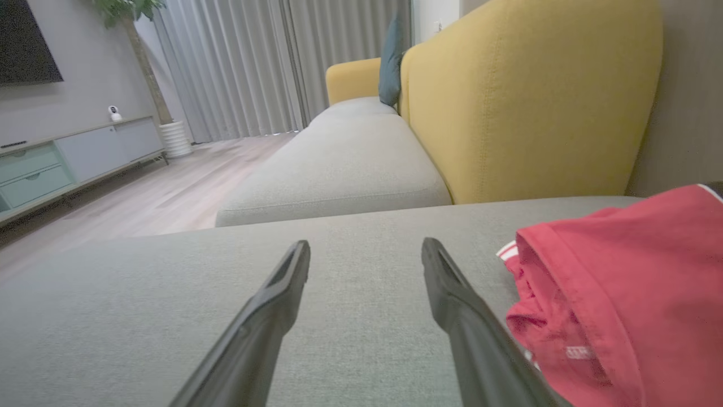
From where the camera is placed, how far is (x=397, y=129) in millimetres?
1079

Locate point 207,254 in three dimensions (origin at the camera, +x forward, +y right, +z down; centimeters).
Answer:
(36.9, -20.6, 3.8)

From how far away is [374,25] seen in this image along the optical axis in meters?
3.10

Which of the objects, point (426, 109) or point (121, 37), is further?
point (121, 37)

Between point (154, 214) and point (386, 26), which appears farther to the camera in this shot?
point (386, 26)

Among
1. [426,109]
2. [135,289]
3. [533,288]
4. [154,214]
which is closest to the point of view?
[533,288]

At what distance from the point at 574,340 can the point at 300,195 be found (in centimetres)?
55.6

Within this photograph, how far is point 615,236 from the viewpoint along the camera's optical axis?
0.17 meters

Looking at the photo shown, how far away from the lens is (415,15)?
2.85 meters

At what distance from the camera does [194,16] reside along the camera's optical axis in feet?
10.21

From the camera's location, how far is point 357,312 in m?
0.24

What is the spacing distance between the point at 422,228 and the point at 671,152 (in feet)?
1.46

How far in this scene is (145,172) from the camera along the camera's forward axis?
2.62 metres

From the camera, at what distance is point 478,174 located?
1.744ft

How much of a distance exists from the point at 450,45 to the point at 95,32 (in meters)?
3.46

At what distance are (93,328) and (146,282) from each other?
6.8 cm

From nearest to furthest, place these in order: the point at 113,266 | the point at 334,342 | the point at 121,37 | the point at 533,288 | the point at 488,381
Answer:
1. the point at 488,381
2. the point at 533,288
3. the point at 334,342
4. the point at 113,266
5. the point at 121,37

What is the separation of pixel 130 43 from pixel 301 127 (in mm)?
1875

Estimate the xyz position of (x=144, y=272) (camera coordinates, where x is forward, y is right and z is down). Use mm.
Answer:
(349, -278, 60)

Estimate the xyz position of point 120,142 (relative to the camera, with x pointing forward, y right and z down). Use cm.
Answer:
(227.0, -202.8, -70.3)

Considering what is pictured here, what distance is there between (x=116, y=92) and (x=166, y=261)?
335.4 centimetres

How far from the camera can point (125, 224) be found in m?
1.55

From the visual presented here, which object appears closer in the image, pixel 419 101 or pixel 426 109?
pixel 426 109
